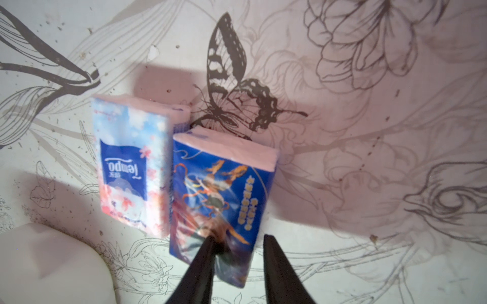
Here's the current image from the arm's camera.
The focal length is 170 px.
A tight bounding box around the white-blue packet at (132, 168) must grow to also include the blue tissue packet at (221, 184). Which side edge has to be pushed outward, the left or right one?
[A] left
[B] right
[B] right
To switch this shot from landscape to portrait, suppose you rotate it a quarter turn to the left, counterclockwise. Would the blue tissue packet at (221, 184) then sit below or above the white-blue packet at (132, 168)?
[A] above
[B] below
[A] above
